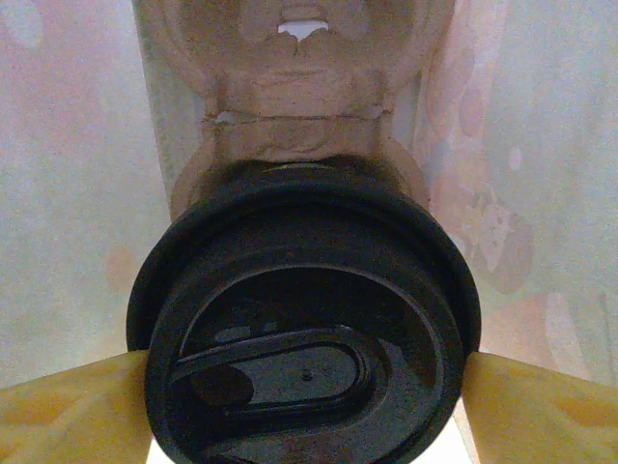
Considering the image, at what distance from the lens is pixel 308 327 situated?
0.09 metres

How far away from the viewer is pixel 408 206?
0.298 feet

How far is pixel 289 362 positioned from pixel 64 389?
0.05 meters

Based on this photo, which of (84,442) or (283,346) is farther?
(283,346)

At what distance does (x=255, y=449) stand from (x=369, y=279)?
53mm

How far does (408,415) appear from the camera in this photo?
94 millimetres

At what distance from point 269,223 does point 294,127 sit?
45 millimetres

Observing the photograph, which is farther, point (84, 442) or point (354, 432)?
point (354, 432)

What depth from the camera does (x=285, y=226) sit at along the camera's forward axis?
0.09 m

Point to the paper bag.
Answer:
(78,194)

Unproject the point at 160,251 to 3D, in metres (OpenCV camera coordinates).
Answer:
(-0.037, 0.006, 0.092)

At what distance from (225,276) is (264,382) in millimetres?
31

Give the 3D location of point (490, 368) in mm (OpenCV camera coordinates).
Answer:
(38, 30, 81)

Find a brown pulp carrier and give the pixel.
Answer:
(299, 106)

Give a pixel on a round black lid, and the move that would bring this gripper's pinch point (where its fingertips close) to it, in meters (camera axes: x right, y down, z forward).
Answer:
(309,319), offset (-0.001, -0.015, -0.009)

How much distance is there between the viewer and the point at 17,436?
58mm

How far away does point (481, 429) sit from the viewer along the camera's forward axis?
8.5 centimetres

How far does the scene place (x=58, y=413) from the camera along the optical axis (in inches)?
2.68

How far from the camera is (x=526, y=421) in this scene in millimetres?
67
